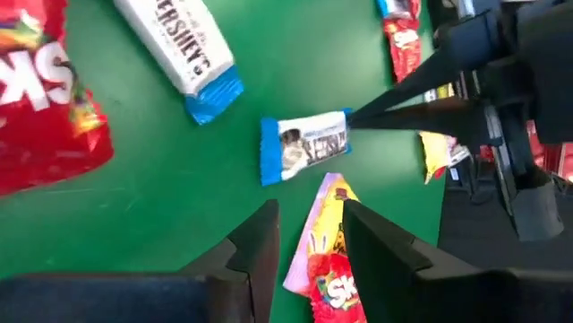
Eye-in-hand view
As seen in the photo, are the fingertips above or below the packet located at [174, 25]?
Below.
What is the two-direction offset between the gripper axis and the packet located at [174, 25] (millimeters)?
51 mm left, then 67 mm up.
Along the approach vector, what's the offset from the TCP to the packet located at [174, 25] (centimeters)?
About 1.7 cm.
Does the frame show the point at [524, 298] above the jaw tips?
No.
